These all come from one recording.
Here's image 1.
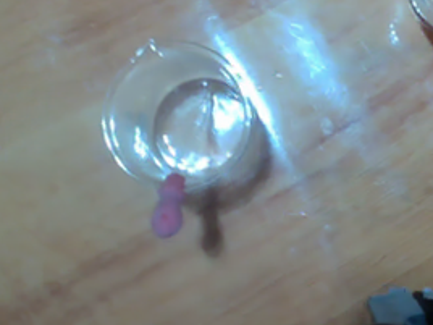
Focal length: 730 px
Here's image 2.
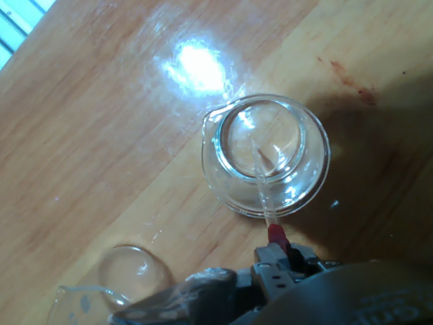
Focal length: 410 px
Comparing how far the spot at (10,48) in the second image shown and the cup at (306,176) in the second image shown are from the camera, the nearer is the cup at (306,176) in the second image shown.
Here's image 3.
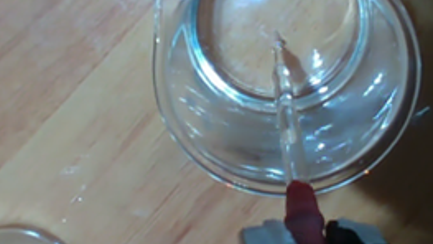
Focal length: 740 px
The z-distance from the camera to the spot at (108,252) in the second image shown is 383 mm.
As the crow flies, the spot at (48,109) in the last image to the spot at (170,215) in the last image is 75 mm.
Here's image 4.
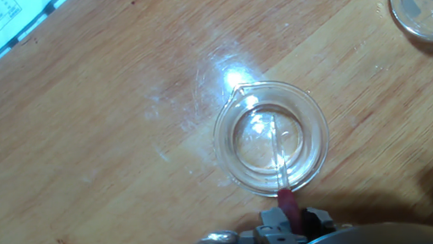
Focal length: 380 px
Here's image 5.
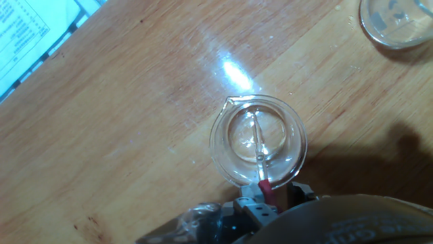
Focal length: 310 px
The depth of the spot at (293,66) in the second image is 345 mm.
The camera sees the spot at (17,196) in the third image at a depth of 353 mm.
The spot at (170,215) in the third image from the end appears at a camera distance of 351 mm.
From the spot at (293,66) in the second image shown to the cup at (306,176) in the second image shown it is 98 mm.
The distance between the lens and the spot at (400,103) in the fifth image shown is 298 mm.
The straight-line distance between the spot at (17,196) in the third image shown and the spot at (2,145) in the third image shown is 26 mm.
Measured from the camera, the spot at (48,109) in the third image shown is 339 mm away.
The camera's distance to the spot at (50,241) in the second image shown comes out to 385 mm.
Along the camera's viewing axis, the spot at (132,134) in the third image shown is 341 mm out.
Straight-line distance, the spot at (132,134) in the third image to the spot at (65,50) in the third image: 49 mm.
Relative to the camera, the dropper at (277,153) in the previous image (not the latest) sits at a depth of 324 mm.
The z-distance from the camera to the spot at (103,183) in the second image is 372 mm.
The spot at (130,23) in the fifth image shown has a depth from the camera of 324 mm.
